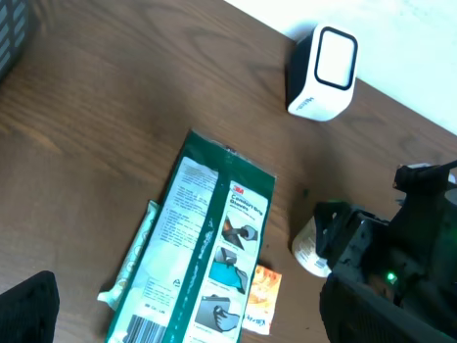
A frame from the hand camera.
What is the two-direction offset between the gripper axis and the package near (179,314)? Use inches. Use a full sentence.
Move the gripper 0.3 in to the left and 7.8 in down.
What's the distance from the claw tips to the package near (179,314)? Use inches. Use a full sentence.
The straight-line distance between the gripper tips and the package near (179,314) is 10.0 in.
